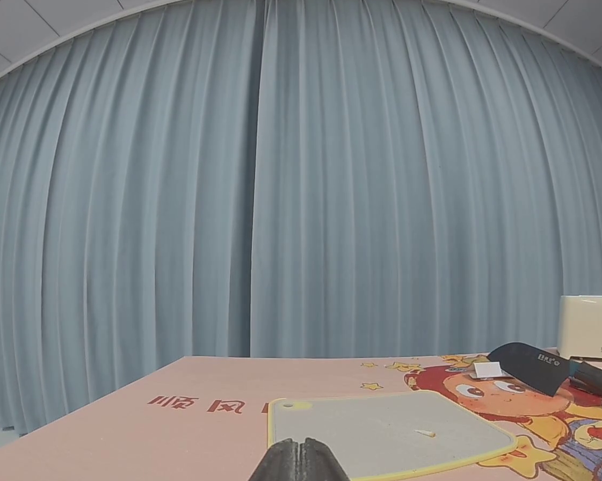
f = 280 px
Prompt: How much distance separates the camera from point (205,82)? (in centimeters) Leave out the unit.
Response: 137.6

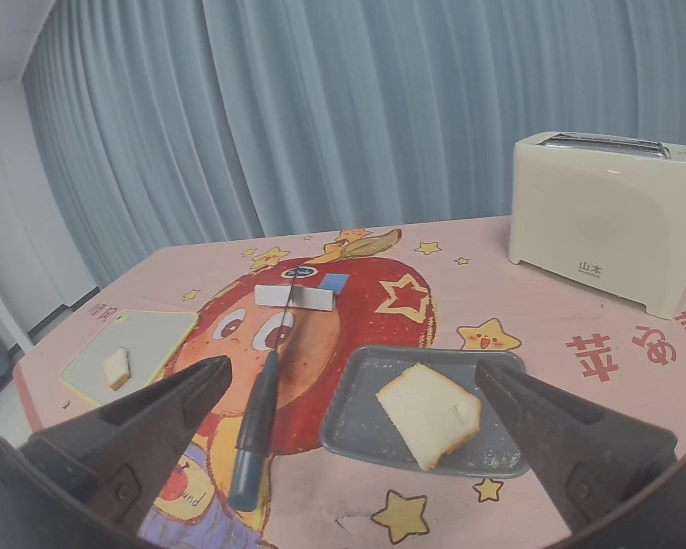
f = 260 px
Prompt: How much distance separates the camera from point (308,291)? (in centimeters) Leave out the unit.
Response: 33.6

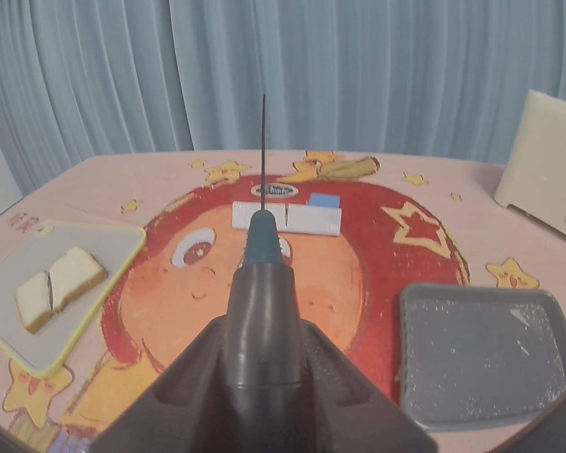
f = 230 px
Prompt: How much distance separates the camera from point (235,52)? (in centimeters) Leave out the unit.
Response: 72.4

